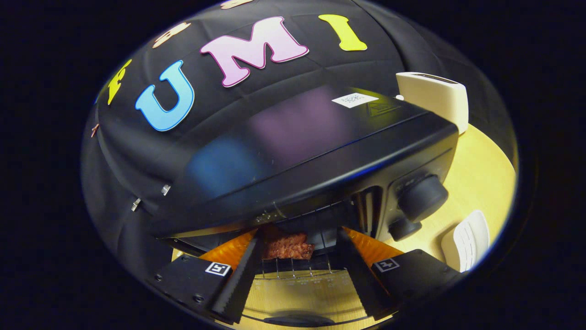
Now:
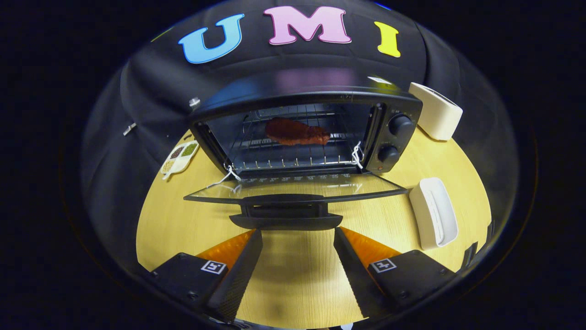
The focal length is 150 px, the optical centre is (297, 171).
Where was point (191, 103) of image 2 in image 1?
[164, 193]
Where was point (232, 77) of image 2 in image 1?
[207, 138]
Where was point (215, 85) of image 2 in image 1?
[194, 150]
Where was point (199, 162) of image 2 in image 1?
hidden
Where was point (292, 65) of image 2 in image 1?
[261, 104]
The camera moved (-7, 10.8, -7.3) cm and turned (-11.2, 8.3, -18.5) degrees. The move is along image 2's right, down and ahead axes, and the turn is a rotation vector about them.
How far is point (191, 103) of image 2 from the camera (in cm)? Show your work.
Match in image 1: (164, 193)
Lens distortion: too large to triangulate
Depth by eye ~ 27.1 cm
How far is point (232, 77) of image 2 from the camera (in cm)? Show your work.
Match in image 1: (207, 138)
Lens distortion: too large to triangulate
Depth by eye ~ 50.5 cm
